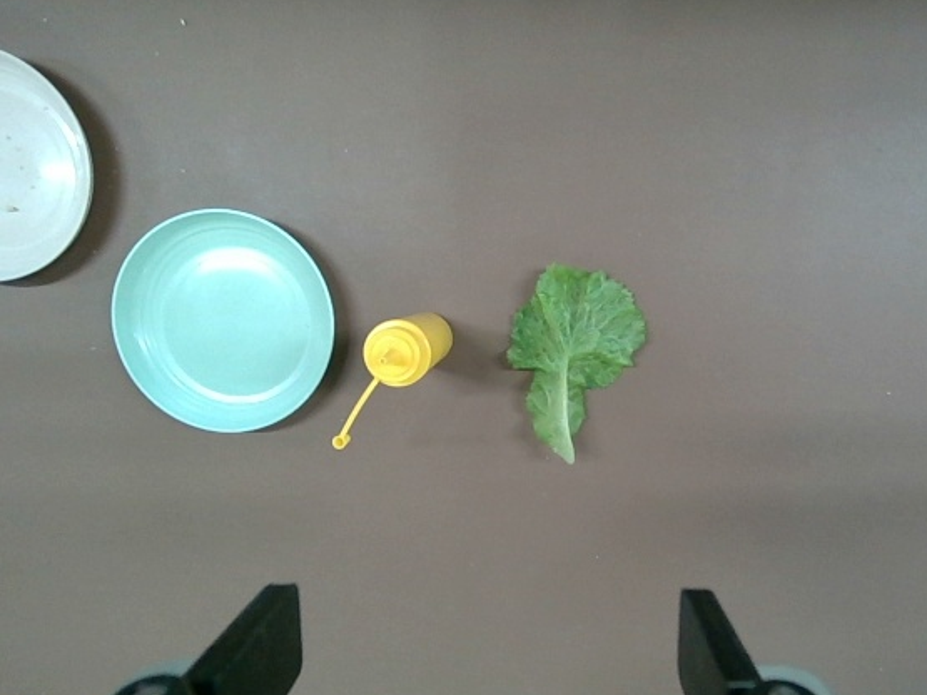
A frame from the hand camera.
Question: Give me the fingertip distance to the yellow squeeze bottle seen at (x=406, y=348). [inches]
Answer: 11.9 inches.

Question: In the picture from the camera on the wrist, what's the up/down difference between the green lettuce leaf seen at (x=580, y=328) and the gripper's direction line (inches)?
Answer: Up 1.9 inches.

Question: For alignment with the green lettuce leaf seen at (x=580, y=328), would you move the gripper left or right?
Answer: Right.

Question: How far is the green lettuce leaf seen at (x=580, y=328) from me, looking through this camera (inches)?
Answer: 22.7 inches.

